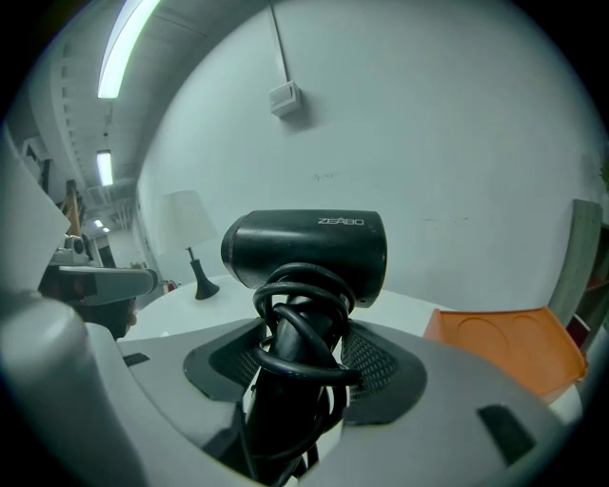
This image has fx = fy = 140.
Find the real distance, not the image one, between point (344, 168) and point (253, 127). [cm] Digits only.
36.8
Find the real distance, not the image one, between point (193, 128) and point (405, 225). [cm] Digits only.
110.2
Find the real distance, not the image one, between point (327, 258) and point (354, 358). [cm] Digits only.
6.8
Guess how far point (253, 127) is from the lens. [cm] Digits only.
41.4
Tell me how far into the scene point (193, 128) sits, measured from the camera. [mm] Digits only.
556
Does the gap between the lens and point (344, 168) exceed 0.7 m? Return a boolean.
false
